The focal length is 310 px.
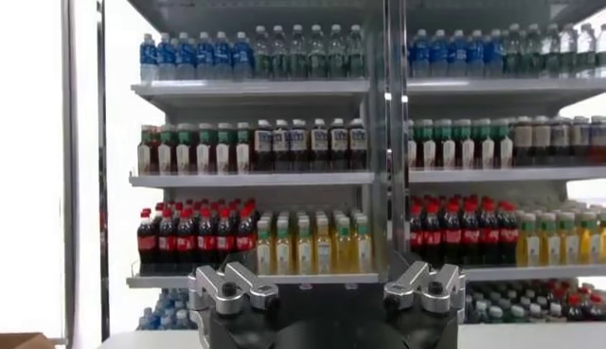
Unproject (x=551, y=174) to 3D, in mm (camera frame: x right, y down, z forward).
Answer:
(901, -9, 1128)

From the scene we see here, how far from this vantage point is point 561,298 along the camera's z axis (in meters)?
1.185

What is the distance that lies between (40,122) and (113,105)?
454 mm

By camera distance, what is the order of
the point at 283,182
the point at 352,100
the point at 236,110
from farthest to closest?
the point at 236,110 > the point at 352,100 > the point at 283,182

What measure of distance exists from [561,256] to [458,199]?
400 millimetres

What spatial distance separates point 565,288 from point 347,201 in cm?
93.2

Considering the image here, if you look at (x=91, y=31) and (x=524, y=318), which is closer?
(x=524, y=318)

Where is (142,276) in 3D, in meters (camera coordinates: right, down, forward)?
(-0.589, 0.356, 1.113)

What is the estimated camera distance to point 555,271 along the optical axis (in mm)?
1109

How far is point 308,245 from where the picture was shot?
3.674ft

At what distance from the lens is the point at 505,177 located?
1.139 meters

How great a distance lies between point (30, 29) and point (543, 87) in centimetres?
260.1

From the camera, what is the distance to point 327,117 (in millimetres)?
1430

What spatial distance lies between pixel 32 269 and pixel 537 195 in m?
2.755

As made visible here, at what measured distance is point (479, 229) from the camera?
114.3 centimetres

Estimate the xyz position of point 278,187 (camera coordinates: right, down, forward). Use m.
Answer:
(-0.125, 0.046, 1.441)

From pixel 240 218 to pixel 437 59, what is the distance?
95.7 centimetres

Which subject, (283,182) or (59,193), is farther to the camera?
(59,193)

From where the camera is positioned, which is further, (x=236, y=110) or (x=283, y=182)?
(x=236, y=110)

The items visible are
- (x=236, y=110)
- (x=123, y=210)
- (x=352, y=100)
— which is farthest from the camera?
(x=123, y=210)

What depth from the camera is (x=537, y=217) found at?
1.157 m

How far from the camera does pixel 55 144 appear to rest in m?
1.772

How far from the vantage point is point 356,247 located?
1131 mm
